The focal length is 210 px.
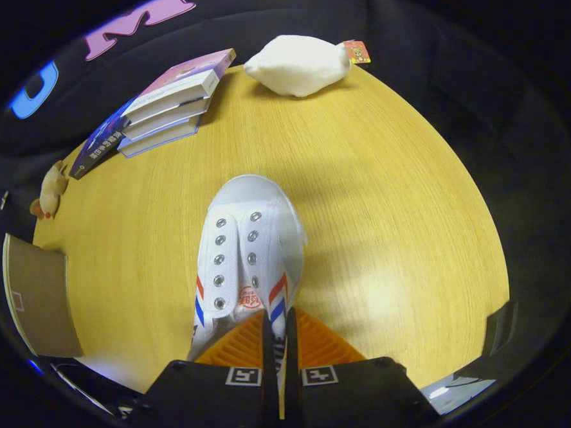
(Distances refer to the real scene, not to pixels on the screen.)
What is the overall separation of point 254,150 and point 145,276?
0.754ft

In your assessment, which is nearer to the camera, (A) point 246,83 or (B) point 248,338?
(B) point 248,338

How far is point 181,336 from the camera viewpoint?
16.7cm

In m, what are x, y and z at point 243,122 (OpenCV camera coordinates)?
(-0.065, -0.165, 0.298)

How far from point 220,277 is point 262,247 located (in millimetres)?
38

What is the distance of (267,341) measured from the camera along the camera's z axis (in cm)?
9.2

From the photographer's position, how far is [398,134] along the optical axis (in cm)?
24.0

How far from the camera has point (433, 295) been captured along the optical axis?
0.148 meters

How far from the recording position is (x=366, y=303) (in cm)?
15.9

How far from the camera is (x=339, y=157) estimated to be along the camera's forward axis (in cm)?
23.5

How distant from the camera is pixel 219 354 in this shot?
76mm

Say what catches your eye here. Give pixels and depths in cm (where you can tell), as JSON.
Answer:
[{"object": "storage box", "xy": [42, 303]}, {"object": "white plush toy", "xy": [299, 64]}, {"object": "white canvas shoe", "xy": [251, 245], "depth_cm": 14.4}, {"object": "small brown plush animal", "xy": [51, 189]}, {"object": "wooden table", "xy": [392, 200], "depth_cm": 19.9}]

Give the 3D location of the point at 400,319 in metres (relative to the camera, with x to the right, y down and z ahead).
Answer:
(0.104, 0.106, 0.145)

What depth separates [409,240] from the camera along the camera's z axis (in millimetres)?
178

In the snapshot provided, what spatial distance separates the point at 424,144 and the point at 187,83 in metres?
0.346

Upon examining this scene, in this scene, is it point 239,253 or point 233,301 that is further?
point 239,253

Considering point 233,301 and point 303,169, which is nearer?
point 233,301

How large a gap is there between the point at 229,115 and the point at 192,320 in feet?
1.132
